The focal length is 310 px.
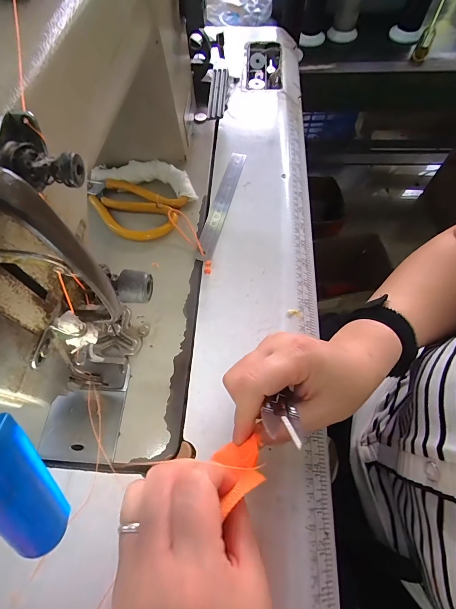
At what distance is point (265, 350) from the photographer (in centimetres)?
21.7

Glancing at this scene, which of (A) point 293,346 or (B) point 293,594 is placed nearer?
(A) point 293,346

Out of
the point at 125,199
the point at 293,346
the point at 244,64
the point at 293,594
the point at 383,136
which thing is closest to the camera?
the point at 293,346

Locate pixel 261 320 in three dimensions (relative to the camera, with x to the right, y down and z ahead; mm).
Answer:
(32, 15, 306)

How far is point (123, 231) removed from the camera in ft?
1.12

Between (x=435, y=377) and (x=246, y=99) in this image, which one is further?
(x=246, y=99)

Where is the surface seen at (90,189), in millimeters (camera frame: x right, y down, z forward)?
(-167, -140, 366)

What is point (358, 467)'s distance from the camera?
0.39m

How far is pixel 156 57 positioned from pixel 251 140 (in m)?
0.16

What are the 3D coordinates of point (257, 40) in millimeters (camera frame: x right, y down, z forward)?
(50, -464, 531)

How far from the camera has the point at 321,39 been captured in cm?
65.5

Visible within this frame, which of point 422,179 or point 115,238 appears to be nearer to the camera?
point 115,238

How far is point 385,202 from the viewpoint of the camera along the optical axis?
1.31 m

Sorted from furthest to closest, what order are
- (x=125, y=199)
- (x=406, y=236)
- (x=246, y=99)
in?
1. (x=406, y=236)
2. (x=246, y=99)
3. (x=125, y=199)

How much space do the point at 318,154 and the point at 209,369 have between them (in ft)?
4.35

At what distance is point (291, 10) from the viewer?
24.02 inches

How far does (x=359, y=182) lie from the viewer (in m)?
1.57

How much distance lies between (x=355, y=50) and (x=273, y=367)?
0.77m

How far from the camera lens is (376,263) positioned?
1.11 meters

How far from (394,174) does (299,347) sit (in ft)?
5.70

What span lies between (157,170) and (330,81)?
0.50 meters

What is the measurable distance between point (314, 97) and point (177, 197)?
554 mm

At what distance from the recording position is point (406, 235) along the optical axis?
1.37 m
